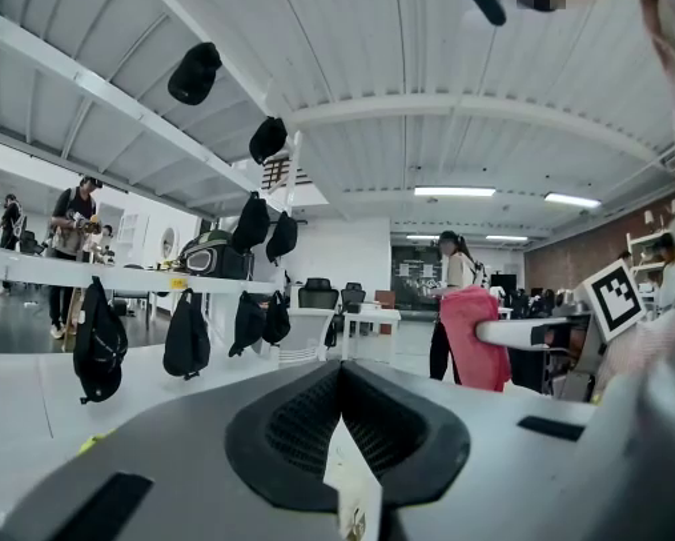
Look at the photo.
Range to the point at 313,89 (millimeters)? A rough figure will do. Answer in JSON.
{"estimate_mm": 1595}

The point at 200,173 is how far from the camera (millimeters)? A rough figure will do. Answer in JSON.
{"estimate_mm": 640}

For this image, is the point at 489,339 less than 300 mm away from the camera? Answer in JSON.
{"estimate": true}

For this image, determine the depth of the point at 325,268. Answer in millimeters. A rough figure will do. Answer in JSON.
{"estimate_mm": 4973}

